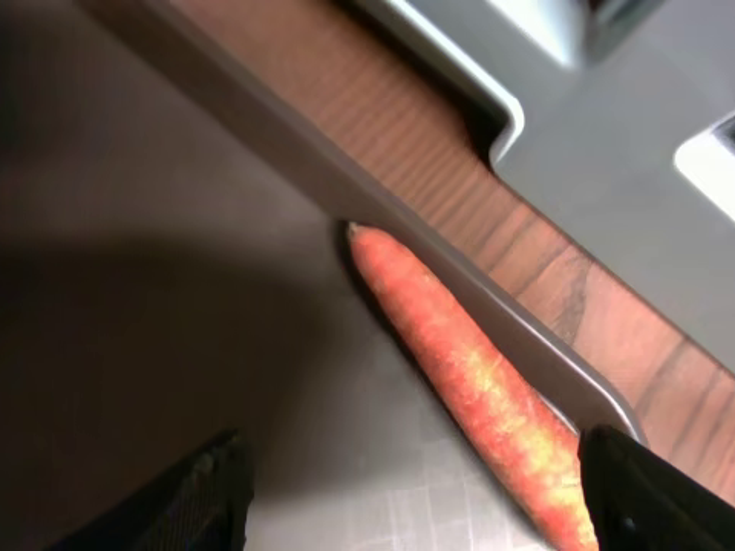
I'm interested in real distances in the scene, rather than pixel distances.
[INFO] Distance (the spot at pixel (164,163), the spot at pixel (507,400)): 12.6cm
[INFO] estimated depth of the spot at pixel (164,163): 15.9cm
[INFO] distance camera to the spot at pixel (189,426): 14.7cm
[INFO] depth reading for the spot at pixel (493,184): 18.2cm
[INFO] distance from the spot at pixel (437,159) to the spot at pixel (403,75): 3.4cm
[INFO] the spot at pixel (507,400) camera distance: 14.1cm
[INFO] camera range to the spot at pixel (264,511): 14.6cm
